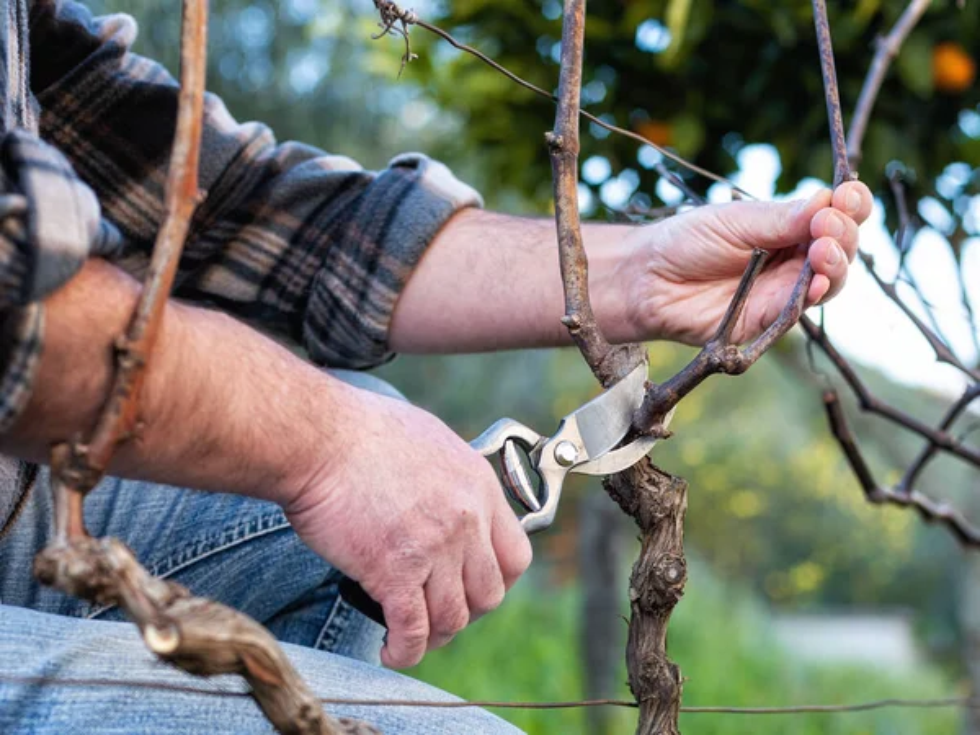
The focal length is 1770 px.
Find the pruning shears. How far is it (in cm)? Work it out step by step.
Position in the image: (552, 458)
Edge pixels: (347, 598), (644, 383)
Span in pixels = √((644 − 347)² + (598 − 383)²) = 367 px
Physical span ≈ 18.6 cm
Depth = focal length × physical span / span in pixels = 1770 × 18.6 / 367 = 89.7 cm
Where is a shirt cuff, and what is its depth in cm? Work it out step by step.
Position in the image: (379, 260)
Edge pixels: (320, 363), (433, 160)
Span in pixels = √((433 − 320)² + (363 − 160)²) = 232 px
Physical span ≈ 14.5 cm
Depth = focal length × physical span / span in pixels = 1770 × 14.5 / 232 = 110.6 cm
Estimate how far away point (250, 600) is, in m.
1.000
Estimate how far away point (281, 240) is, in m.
1.123
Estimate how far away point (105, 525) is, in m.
0.998
